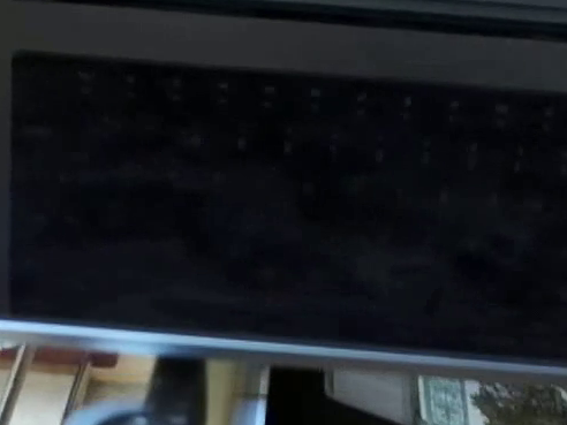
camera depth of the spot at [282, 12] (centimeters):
34
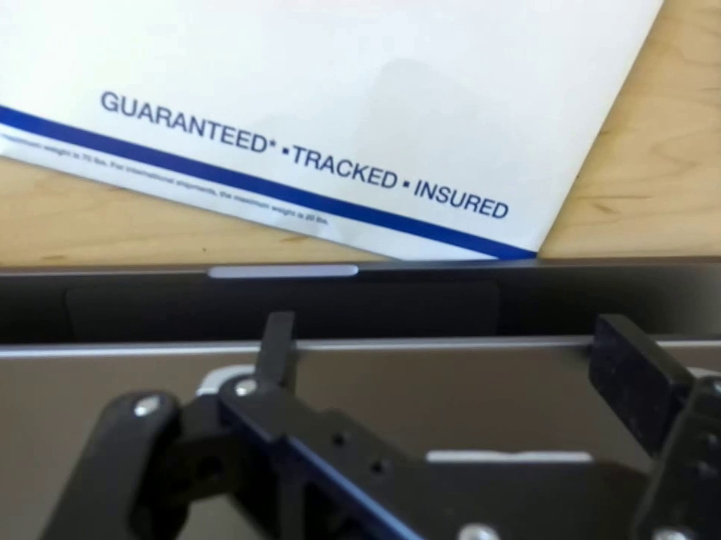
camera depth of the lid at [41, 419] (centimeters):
17
